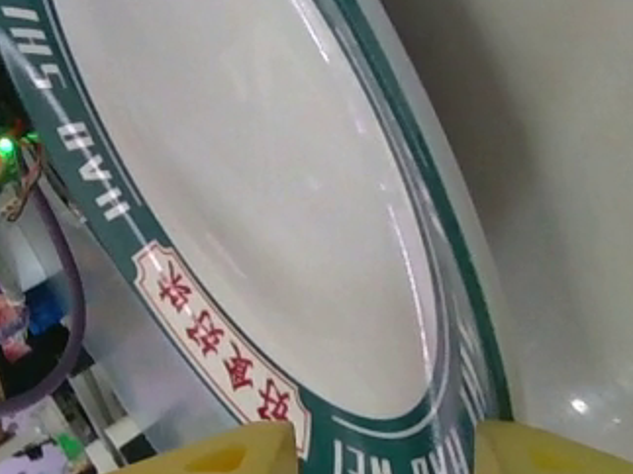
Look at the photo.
Nearer to camera: the spot at pixel column 261, row 318, or the spot at pixel column 541, row 361?
The spot at pixel column 541, row 361

What's the spatial distance between the spot at pixel column 300, row 326 and the spot at pixel column 112, row 218 in cm?
Approximately 8.0 centimeters

For this image, determine the depth of the spot at pixel column 610, row 408. Use cm.
Approximately 9.9 centimeters

Which sits further from the lens, the spot at pixel column 300, row 326 or the spot at pixel column 112, row 218?
The spot at pixel column 112, row 218

Work out how far the spot at pixel column 389, row 38 is from the spot at pixel column 610, row 408. Use cm.
Approximately 5.8 centimeters

Give me the range from the camera to the spot at pixel column 630, row 320. Use cm.
Approximately 8.7 centimeters

